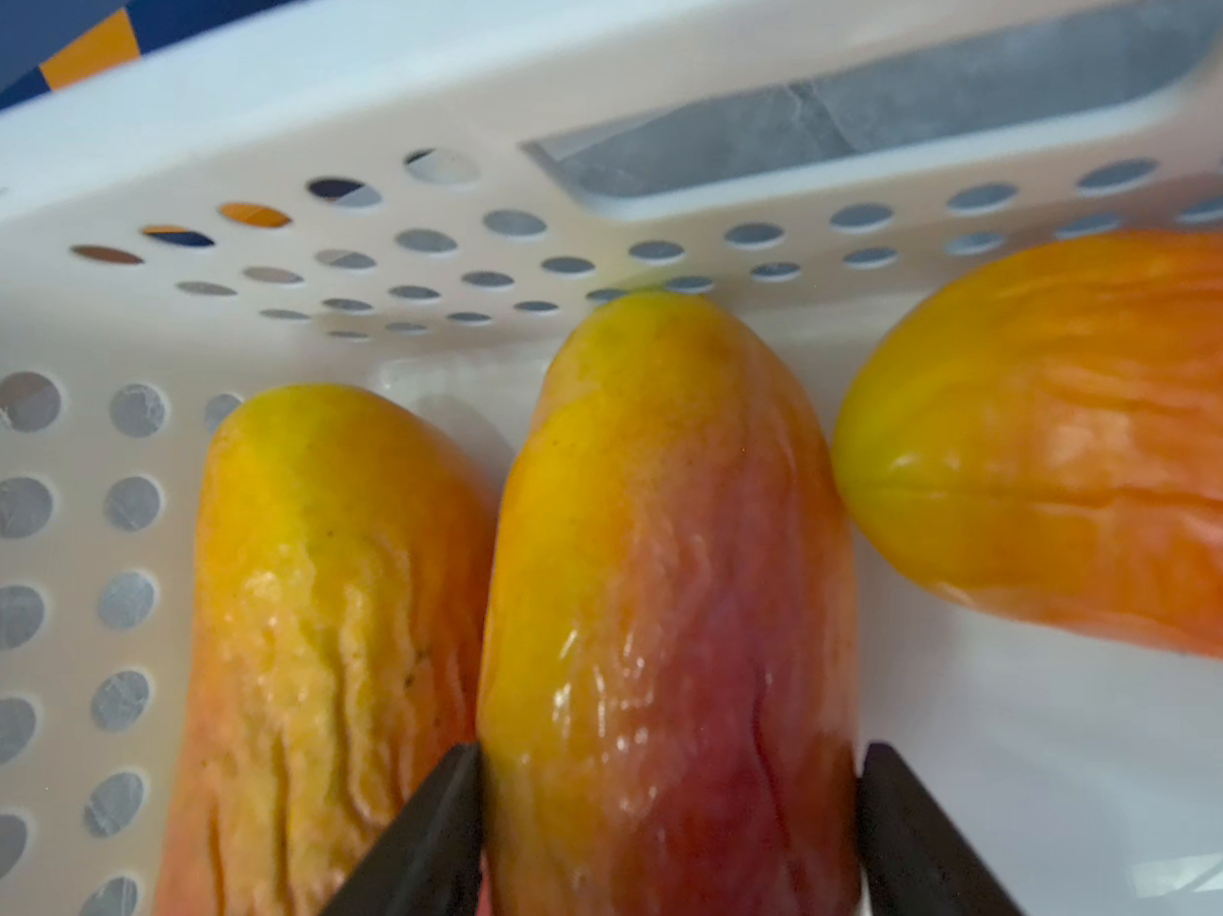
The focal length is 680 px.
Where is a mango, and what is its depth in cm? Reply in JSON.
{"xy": [669, 636], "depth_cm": 7.6}
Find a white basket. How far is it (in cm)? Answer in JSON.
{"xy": [1143, 779], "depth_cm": 10.6}
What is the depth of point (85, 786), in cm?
10.4
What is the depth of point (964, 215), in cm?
9.0
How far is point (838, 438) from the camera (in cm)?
9.1
